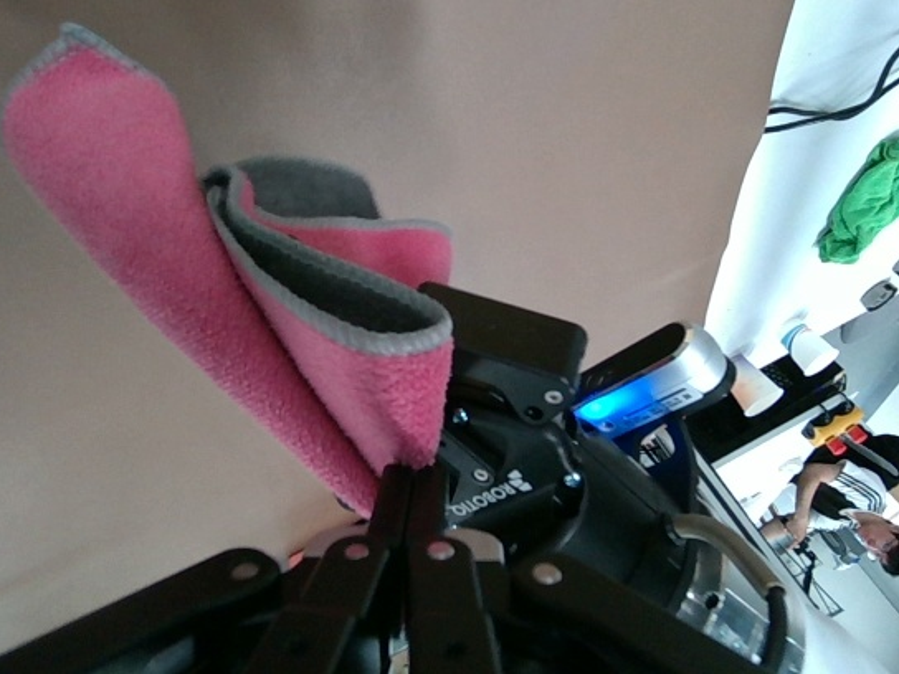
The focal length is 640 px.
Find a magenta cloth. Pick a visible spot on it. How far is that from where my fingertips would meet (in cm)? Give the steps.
Where the fingertips would meet: at (414, 526), depth ≈ 16.4 cm
Magenta cloth: at (268, 268), depth ≈ 16.5 cm
Forward = object depth − fingertip depth = 16.5 − 16.4 = 0.1 cm
Right of the fingertips ≈ -3.8 cm
Down from the fingertips ≈ -6.6 cm
Total distance = √(forward² + right² + down²) = √(0.1² + (-3.8)² + (-6.6)²) = 7.6 cm
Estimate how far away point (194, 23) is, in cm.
33.4
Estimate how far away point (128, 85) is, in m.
0.162
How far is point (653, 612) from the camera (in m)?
0.100
